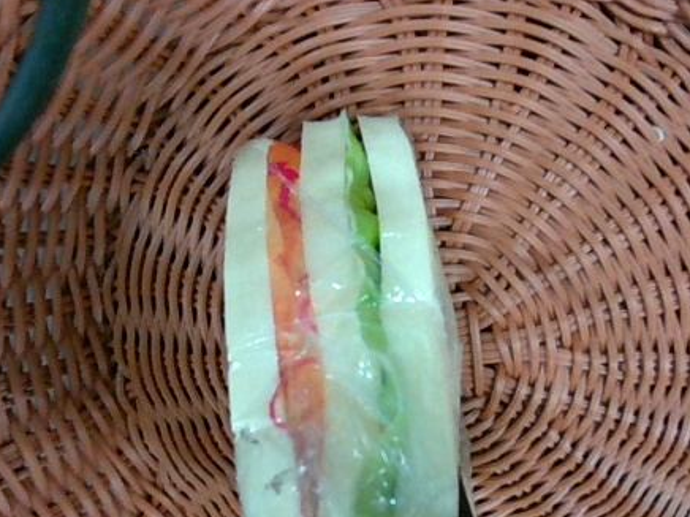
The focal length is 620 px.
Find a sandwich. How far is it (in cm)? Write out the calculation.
Pixel: (341, 367)
Opposite edges: (230, 398), (459, 386)
Apparent size = √((459 − 230)² + (398 − 386)²) = 229 px
Real size ≈ 4.7 cm
Depth = focal length × real size / apparent size = 620 × 4.7 / 229 = 12.7 cm
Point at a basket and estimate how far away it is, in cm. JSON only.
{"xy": [619, 305], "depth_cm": 18.5}
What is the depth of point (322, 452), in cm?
11.4
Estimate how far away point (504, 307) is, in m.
0.19
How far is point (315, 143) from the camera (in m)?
0.15
